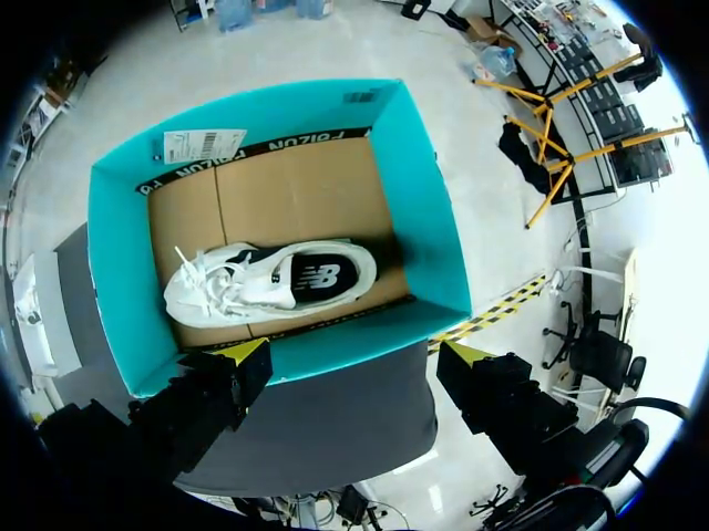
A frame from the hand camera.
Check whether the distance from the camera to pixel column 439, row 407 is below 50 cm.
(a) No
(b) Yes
a
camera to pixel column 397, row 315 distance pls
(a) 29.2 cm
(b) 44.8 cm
a
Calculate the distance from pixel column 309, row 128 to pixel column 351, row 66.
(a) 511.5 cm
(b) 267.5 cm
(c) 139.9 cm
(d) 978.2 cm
c
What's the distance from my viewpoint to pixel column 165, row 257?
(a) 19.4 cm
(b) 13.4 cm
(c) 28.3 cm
c
